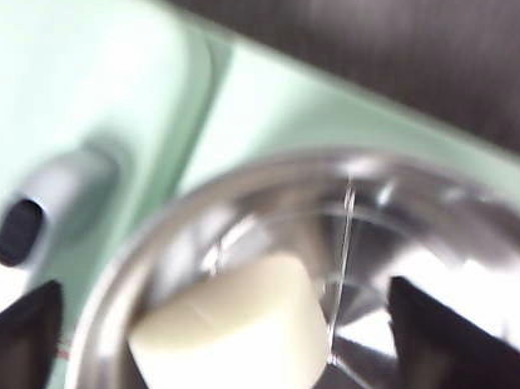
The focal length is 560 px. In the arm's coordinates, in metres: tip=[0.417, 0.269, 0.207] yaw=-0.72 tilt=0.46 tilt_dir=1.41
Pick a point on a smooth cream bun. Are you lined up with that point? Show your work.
Smooth cream bun: at (234, 358)
Where the gripper would land: (270, 260)
Error right in the picture ≈ -0.007 m
Error up in the picture ≈ -0.024 m
Picture right, in the arm's axes = (cos(yaw), sin(yaw)) = (cos(-0.72), sin(-0.72)) = (0.752, -0.659)
Picture up, in the arm's axes = (-sin(yaw), cos(yaw)) = (0.659, 0.752)
Move = error right × picture right + error up × picture up = -0.007 × (0.752, -0.659) + (-0.024) × (0.659, 0.752) = (-0.021, -0.013) m
Goal = tip + move = (0.417, 0.269) + (-0.021, -0.013) = (0.396, 0.256) m
Distance to move = √((-0.021)² + (-0.013)²) = 0.025 m
Lined up (within 0.02 m)? 0.025 ≥ 0.02, so no
